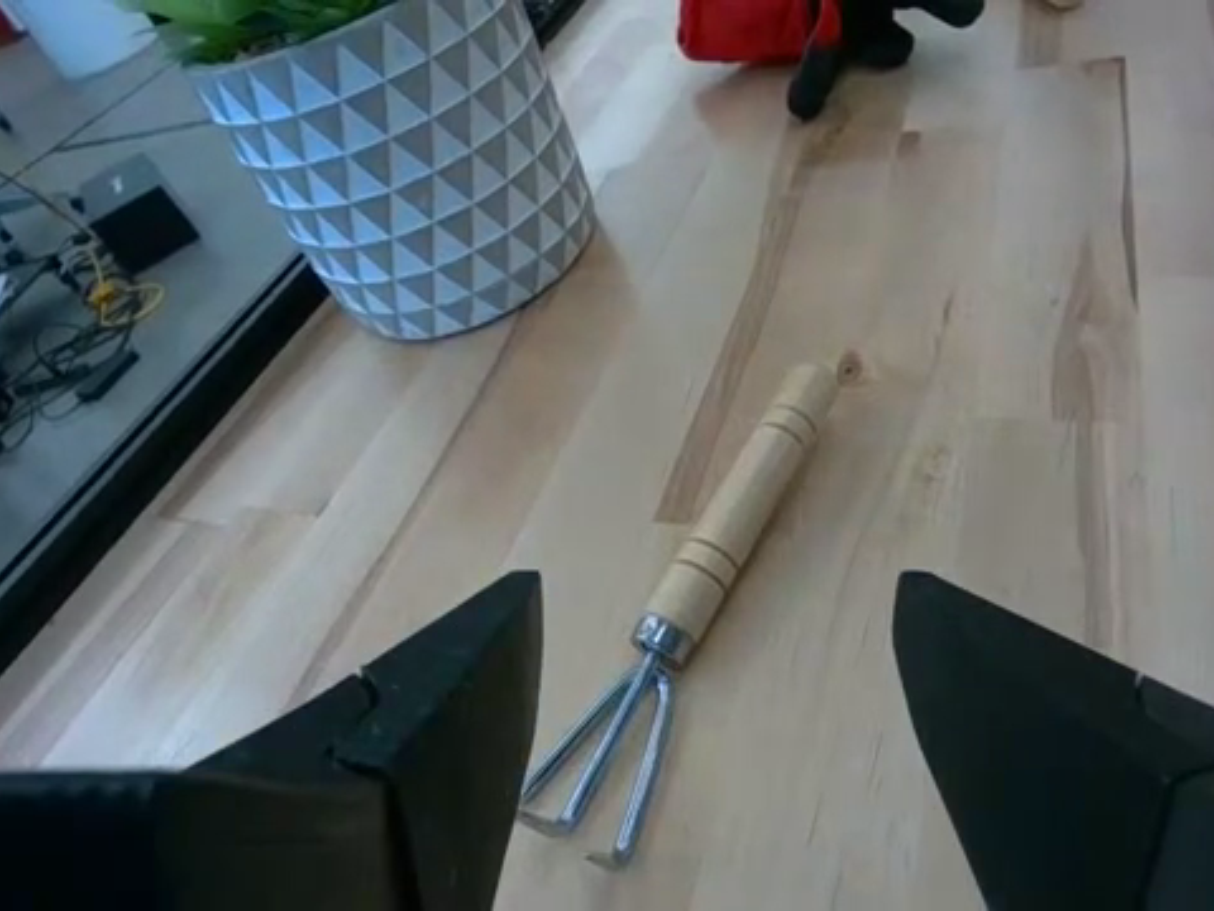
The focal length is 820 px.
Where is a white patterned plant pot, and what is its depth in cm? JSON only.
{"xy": [395, 125], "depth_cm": 29.2}
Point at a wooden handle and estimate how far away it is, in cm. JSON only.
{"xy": [699, 578], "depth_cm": 21.4}
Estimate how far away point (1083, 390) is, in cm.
23.5
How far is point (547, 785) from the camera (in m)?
0.202
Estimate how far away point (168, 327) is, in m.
2.591
